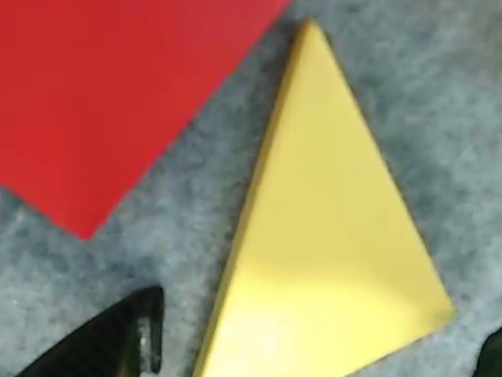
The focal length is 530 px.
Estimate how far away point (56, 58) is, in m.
0.092
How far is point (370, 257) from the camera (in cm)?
10.8
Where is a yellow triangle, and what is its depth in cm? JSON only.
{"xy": [312, 263], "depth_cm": 10.8}
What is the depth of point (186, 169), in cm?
10.7
